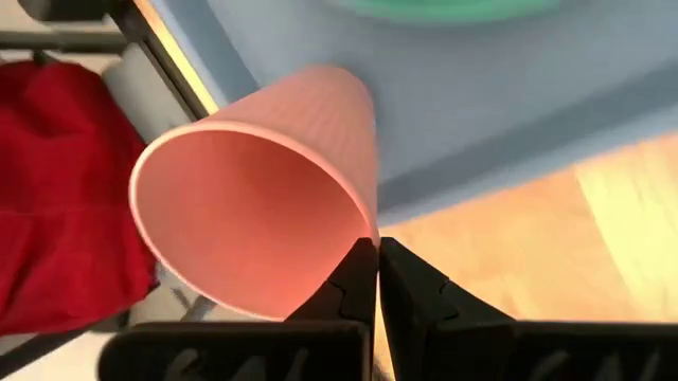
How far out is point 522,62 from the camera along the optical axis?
159mm

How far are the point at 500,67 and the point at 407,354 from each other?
0.144 meters

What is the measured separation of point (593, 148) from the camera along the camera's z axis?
14.2 centimetres

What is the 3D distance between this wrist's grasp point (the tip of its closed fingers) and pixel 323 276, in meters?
0.033

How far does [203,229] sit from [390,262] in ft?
0.259

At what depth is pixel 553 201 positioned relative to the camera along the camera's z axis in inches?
7.06

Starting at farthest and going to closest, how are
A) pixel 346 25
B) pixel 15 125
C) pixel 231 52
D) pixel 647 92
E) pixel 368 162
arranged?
pixel 15 125 → pixel 231 52 → pixel 346 25 → pixel 647 92 → pixel 368 162

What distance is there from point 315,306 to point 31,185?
491 mm

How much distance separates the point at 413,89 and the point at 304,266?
4.30 inches

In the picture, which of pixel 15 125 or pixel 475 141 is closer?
pixel 475 141

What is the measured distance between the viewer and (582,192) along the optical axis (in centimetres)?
17.2

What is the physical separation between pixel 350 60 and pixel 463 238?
0.124 m

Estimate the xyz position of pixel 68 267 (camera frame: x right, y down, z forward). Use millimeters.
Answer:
(-346, 96, 430)

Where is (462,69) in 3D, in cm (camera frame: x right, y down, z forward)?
(6.1, -6.1, 17.0)

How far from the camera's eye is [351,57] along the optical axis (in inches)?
7.42

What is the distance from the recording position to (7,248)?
1.289 ft

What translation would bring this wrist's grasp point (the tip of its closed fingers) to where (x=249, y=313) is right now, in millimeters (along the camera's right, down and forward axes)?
(-43, 25, 12)

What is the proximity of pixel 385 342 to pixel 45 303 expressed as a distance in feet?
1.482

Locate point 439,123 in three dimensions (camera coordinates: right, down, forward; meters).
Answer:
(0.053, -0.037, 0.185)

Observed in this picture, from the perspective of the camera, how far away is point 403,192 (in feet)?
0.689

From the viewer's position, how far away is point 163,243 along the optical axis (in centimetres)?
11.4

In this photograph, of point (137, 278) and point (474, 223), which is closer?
point (474, 223)

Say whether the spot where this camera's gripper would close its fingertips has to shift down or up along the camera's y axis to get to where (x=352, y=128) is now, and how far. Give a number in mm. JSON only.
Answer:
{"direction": "up", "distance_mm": 41}

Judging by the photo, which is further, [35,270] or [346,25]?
[35,270]

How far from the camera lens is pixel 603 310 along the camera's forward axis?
19.3 centimetres

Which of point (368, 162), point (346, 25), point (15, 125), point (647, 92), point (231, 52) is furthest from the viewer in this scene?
point (15, 125)

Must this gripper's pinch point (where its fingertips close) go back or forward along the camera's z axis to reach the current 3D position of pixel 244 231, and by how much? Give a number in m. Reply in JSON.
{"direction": "forward", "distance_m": 0.036}
